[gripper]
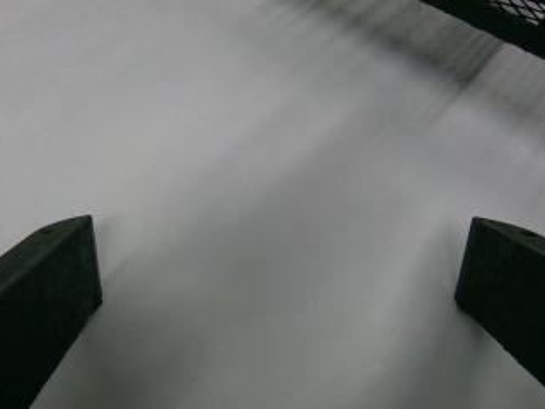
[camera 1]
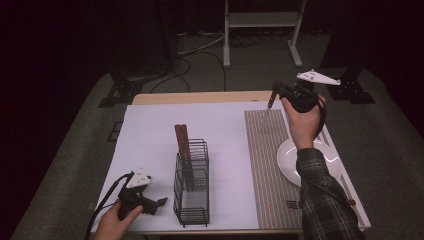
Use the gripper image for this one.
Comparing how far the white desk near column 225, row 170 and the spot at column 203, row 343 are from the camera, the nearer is the spot at column 203, row 343.
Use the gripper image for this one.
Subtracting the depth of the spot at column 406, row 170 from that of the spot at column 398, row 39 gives 38 millimetres.
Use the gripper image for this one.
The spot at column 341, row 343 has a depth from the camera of 123 millimetres.
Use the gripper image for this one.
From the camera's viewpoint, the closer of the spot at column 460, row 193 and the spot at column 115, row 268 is the spot at column 115, row 268.
